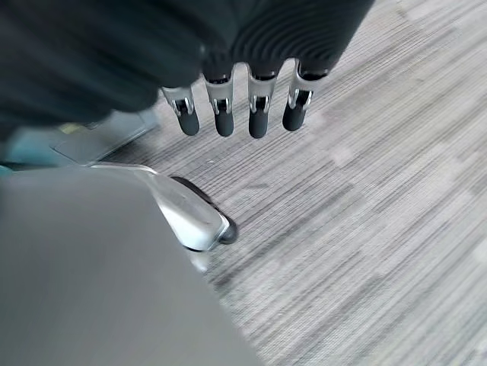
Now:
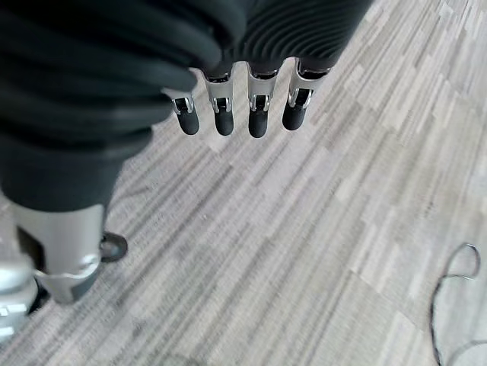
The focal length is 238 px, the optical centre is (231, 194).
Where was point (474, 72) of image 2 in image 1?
out of view
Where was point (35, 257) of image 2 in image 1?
moved
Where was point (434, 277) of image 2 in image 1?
out of view
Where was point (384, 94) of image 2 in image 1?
out of view
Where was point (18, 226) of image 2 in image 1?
moved
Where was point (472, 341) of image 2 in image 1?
out of view
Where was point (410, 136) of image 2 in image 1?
out of view
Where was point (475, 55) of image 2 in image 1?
out of view
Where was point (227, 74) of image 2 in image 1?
on the gripper
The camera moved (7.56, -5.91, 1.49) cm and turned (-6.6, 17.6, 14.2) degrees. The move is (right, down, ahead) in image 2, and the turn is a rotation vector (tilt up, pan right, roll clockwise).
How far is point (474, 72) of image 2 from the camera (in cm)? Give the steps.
In image 1: out of view, so can't triangulate
Estimated depth ≈ 97.6 cm
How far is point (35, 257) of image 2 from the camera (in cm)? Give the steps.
In image 1: it moved, so can't triangulate
Estimated depth ≈ 14.2 cm
